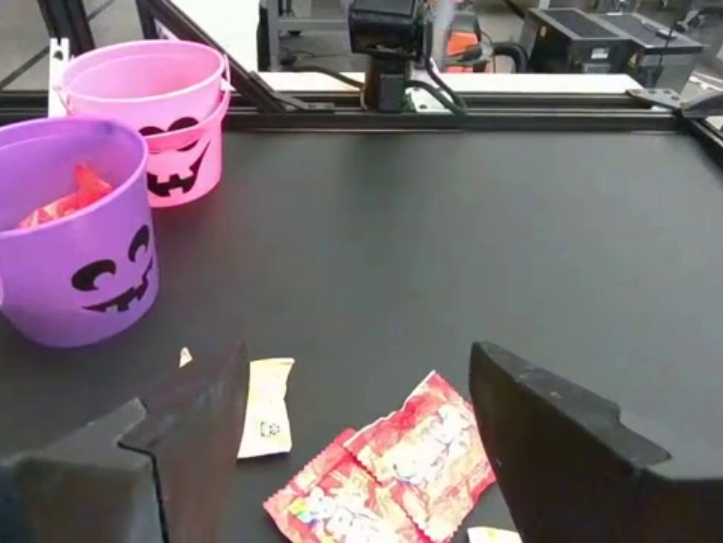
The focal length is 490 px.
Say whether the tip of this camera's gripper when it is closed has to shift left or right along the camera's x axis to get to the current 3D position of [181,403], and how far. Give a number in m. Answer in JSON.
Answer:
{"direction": "left", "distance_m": 0.029}

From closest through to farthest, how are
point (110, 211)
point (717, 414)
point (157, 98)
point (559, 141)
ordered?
point (110, 211) → point (717, 414) → point (157, 98) → point (559, 141)

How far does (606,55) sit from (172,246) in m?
2.053

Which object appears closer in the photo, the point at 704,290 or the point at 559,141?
the point at 704,290

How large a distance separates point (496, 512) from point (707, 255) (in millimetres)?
320

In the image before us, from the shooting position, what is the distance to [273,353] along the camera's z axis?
338 millimetres

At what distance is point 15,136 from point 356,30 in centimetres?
36.0

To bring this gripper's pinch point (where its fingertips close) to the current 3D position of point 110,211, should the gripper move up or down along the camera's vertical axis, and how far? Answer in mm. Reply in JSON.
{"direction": "up", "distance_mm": 54}

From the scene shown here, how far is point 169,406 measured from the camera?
7.1 cm

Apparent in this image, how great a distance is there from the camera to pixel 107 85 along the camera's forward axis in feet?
1.489

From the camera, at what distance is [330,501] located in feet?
0.851

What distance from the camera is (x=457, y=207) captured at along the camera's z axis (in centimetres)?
48.1

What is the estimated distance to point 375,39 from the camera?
1.795 feet

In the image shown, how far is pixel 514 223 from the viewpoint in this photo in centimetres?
46.6

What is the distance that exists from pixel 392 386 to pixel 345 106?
41.2 centimetres

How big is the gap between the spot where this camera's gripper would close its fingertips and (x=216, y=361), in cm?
3.6

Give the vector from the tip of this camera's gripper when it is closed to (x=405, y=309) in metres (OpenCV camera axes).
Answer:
(0.031, 0.010, 0.268)

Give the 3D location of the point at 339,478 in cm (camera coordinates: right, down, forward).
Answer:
(-1.2, 11.4, 26.9)

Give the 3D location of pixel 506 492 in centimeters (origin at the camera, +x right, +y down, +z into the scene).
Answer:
(2.6, 4.0, 9.1)

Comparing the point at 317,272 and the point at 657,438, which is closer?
the point at 657,438

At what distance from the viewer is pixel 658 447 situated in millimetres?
64

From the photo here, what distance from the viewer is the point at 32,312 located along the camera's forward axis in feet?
0.976

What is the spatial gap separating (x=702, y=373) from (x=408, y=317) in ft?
0.657

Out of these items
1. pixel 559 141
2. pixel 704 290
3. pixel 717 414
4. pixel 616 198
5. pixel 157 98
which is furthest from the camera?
pixel 559 141

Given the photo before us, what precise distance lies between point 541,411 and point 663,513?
2.4 centimetres

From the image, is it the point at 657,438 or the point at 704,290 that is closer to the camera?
the point at 657,438

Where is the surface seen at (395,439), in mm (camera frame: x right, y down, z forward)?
(19, 98, 287)
